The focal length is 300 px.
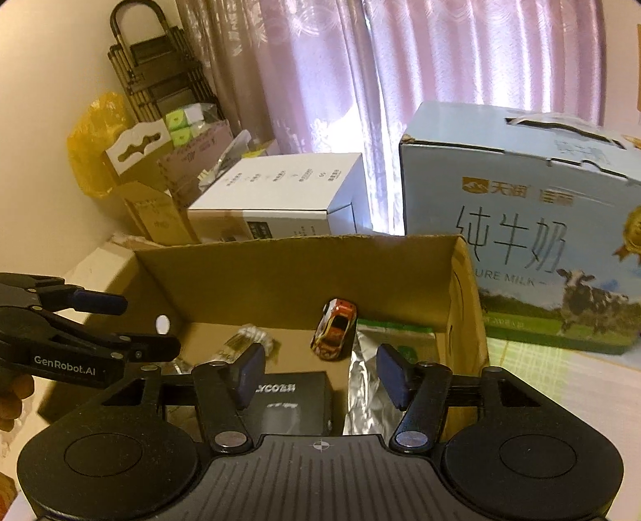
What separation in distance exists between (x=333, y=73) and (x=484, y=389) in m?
1.288

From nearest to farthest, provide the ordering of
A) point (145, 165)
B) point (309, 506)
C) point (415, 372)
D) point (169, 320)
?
1. point (309, 506)
2. point (415, 372)
3. point (169, 320)
4. point (145, 165)

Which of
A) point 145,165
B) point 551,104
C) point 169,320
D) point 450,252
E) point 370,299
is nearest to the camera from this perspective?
point 450,252

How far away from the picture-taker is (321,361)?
30.1cm

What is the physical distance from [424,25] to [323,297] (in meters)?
1.061

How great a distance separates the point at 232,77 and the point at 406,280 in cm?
153.8

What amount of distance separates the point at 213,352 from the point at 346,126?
1145mm

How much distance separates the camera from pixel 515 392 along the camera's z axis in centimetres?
7.0

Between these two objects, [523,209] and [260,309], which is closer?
[523,209]

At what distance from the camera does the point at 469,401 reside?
0.259 feet

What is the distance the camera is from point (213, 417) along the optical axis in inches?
2.47

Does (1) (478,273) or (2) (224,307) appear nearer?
(1) (478,273)

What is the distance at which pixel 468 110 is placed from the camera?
22.3cm

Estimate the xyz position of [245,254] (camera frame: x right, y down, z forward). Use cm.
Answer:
(-6.7, -0.6, 27.2)

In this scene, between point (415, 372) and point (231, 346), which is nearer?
point (415, 372)

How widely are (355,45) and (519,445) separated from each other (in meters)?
1.256

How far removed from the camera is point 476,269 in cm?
23.2

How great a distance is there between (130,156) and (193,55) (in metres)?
0.798

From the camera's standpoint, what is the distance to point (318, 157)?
0.364 m

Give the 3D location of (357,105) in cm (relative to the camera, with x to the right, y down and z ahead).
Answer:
(14.7, -62.6, 113.0)

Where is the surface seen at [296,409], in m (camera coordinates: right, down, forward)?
(-0.019, 0.118, 0.226)

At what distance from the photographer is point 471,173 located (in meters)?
0.181

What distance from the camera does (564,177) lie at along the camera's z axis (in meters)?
0.148
